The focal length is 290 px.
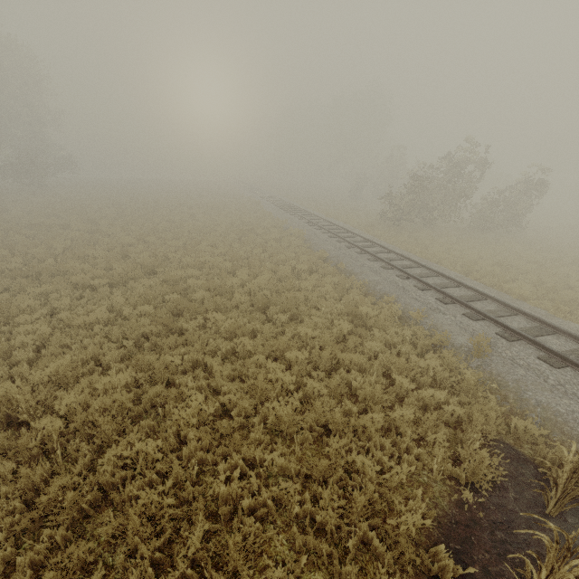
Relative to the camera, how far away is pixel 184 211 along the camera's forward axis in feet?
87.6

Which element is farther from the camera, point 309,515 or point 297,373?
point 297,373

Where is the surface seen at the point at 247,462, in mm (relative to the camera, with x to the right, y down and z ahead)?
(-771, 3177, 5309)

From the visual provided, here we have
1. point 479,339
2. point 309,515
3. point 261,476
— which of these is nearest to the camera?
point 309,515

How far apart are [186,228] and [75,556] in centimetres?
1825

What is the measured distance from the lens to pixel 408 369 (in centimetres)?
734

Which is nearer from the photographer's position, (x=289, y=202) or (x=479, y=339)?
(x=479, y=339)

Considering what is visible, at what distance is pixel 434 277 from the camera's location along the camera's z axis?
1309 cm

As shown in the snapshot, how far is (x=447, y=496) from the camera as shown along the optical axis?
4.99 m

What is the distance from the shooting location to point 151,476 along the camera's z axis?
15.7ft

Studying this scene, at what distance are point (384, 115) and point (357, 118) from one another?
4.43 metres

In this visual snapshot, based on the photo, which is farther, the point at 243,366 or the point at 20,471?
the point at 243,366

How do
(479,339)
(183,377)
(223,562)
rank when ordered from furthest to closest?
(479,339), (183,377), (223,562)

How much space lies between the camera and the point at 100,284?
11.2m

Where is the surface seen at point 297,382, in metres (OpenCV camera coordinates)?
(0.19, 2.30, 7.19)

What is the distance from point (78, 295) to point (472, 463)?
12.7m

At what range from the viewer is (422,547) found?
4293 millimetres

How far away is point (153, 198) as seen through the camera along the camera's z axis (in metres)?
32.7

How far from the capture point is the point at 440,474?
5.13m

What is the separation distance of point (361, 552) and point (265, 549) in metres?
1.39

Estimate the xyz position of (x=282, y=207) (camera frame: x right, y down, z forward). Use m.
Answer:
(-0.70, -8.43, 29.81)
